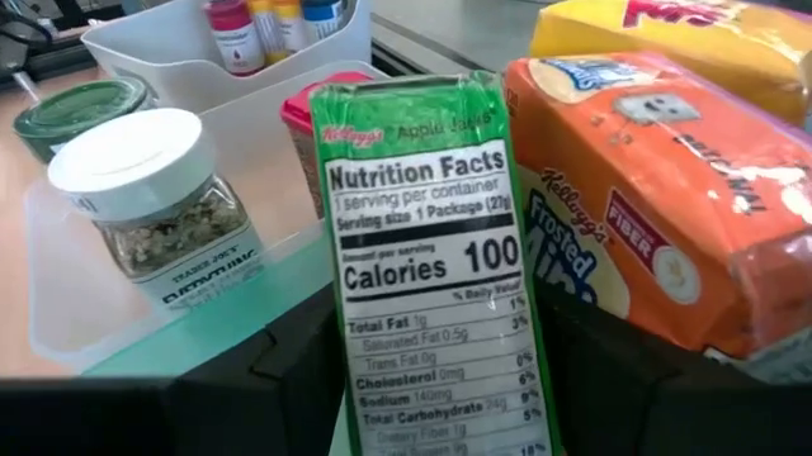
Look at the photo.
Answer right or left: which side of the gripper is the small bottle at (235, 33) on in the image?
left

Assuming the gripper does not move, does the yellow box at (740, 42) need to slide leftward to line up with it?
Yes

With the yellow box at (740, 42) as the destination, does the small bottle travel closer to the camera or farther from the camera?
closer

